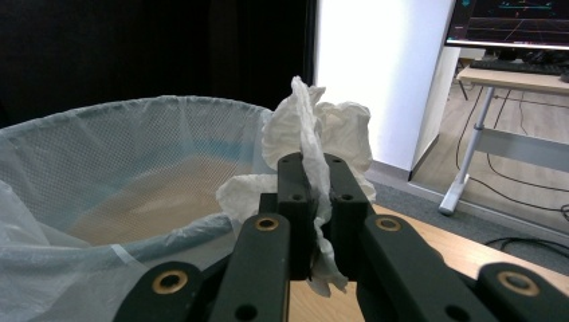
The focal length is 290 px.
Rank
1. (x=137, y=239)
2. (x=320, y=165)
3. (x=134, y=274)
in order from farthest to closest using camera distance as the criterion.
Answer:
1. (x=137, y=239)
2. (x=134, y=274)
3. (x=320, y=165)

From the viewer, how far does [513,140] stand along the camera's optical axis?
150.8 cm

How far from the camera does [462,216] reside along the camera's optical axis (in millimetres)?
1562

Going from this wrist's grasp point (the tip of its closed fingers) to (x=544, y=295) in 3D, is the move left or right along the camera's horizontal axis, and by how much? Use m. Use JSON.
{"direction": "right", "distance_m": 0.038}

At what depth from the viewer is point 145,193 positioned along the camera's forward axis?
340 millimetres

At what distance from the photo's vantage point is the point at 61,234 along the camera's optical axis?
24.5 cm

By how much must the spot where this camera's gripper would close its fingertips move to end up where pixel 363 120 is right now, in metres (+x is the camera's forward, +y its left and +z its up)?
(0.030, -0.030, 0.026)

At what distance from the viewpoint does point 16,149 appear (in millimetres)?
230

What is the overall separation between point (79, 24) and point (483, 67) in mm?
1716

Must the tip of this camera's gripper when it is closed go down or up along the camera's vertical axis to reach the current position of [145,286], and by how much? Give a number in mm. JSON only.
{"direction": "down", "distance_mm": 17}

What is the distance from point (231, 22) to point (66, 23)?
27.04 inches

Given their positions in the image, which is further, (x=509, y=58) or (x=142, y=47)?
(x=509, y=58)

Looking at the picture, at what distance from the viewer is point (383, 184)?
1851 mm

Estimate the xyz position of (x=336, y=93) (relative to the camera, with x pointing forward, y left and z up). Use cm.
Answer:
(182.2, -32.6, 42.1)

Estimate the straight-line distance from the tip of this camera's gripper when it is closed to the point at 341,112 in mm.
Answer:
48

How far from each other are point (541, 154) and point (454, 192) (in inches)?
17.26

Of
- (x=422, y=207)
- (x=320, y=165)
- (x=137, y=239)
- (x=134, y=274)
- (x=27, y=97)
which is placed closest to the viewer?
(x=320, y=165)

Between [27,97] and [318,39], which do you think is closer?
[27,97]

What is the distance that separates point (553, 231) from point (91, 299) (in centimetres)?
191.5

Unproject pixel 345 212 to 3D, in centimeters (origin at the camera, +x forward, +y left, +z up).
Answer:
(7.8, -1.6, -1.4)

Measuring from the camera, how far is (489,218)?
1533 mm

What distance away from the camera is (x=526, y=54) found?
4.513ft

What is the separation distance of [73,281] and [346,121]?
0.458 ft

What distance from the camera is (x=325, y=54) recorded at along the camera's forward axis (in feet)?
5.726

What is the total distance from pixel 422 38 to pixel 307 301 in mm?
1512

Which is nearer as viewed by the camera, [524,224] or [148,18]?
[148,18]

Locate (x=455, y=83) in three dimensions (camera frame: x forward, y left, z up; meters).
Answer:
(3.481, -2.061, 0.923)
